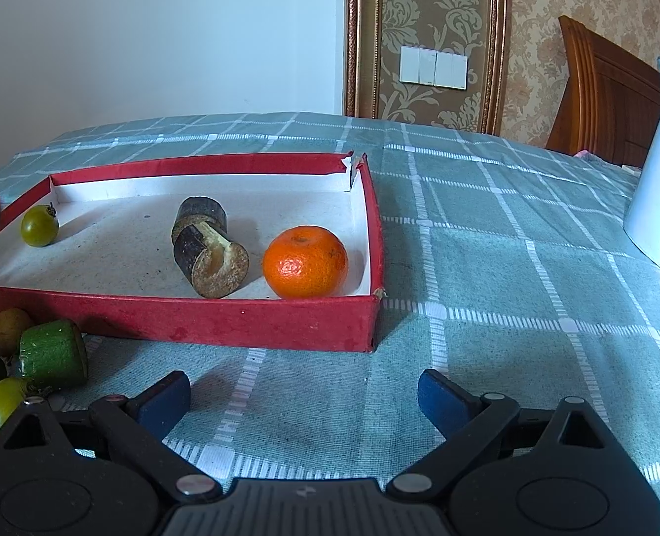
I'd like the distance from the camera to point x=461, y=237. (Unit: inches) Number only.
10.7

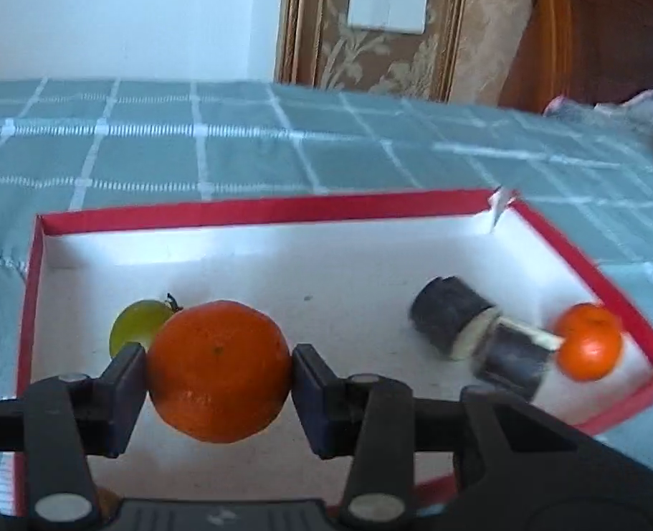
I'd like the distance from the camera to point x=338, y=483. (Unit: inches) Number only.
7.7

